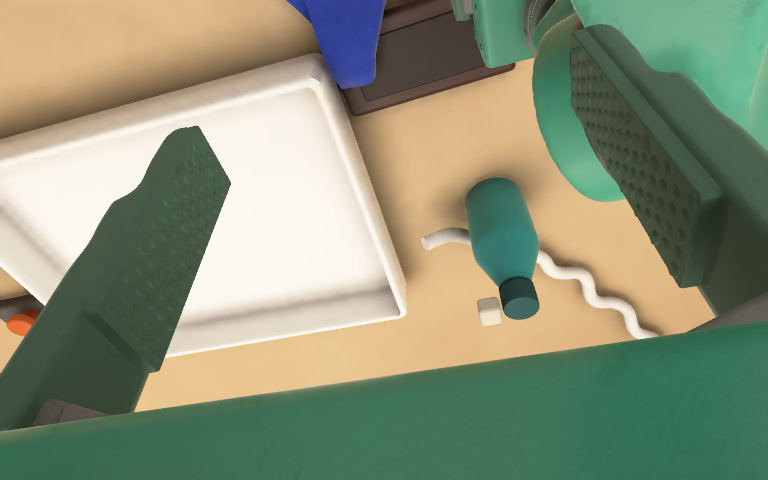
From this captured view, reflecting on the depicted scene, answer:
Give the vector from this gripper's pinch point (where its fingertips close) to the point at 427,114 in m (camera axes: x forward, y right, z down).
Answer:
(0.345, 0.043, -0.088)

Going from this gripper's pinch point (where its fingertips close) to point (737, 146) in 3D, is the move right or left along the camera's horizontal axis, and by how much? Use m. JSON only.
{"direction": "right", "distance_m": 0.057}

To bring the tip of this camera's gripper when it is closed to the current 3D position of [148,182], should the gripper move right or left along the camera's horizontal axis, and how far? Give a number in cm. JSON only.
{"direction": "left", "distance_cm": 5.9}

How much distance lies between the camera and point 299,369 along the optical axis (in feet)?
2.583

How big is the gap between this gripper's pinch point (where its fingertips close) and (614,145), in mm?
63

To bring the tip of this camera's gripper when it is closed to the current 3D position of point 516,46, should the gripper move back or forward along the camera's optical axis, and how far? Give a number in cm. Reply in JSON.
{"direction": "forward", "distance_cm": 14.8}

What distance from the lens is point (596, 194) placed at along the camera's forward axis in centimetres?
20.7

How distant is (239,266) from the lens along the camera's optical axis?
24.38 inches

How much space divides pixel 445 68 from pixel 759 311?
16.14 inches

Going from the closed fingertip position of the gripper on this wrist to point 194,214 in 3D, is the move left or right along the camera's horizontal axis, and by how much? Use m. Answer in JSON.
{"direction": "left", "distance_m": 0.051}

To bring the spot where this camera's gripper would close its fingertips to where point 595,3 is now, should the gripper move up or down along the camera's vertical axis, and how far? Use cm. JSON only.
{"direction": "up", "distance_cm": 3.9}

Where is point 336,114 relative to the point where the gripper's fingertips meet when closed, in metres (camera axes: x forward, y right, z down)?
(0.293, -0.042, -0.075)

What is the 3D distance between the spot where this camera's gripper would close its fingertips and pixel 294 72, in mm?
304

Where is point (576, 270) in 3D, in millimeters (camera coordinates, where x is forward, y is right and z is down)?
(614, 240, 38)

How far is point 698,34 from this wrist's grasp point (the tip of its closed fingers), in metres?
0.099

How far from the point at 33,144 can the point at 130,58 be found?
0.124 meters

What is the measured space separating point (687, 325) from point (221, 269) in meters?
0.654

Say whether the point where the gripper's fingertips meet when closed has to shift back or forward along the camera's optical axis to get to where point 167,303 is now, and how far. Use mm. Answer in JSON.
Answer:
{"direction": "back", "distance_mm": 28}

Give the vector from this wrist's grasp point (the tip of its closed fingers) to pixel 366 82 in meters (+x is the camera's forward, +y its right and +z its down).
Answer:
(0.290, -0.015, -0.103)

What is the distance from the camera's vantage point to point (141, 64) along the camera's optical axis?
45.4 cm
